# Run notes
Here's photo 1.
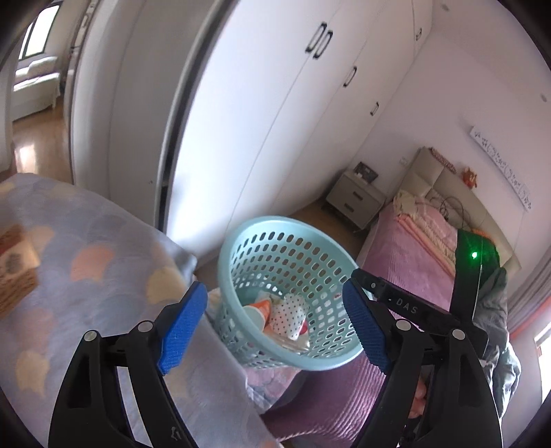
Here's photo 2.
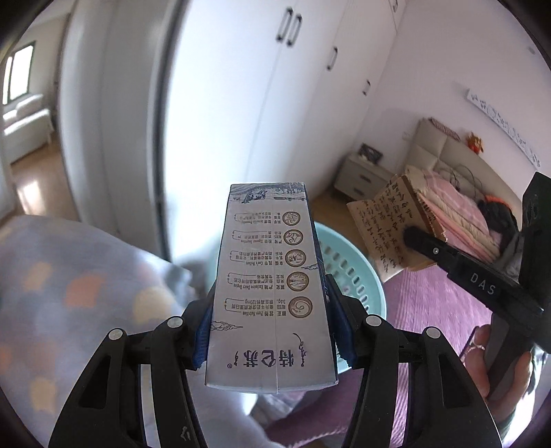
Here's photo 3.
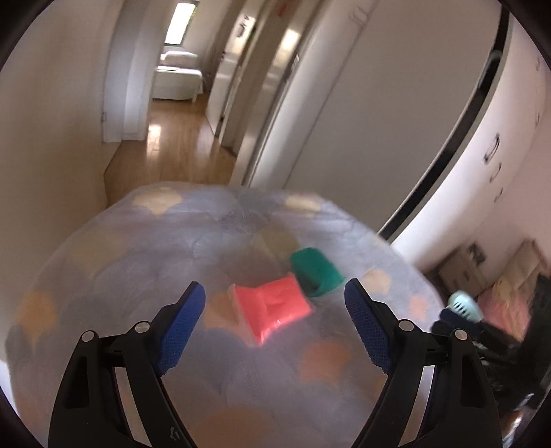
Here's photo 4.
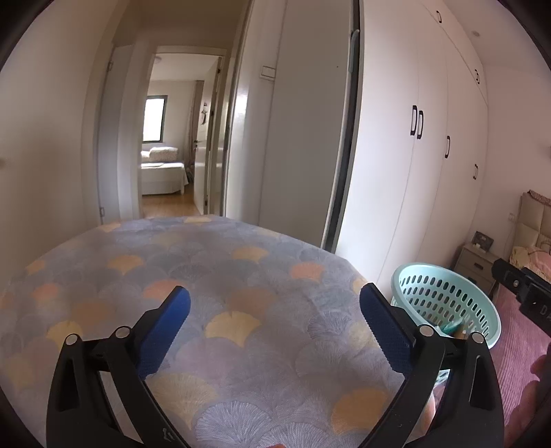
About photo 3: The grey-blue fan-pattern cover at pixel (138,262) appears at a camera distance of 0.16 metres.
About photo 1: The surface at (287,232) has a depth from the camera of 0.39 metres.
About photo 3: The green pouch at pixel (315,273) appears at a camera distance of 0.20 metres.
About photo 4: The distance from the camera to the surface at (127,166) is 1.68 metres.
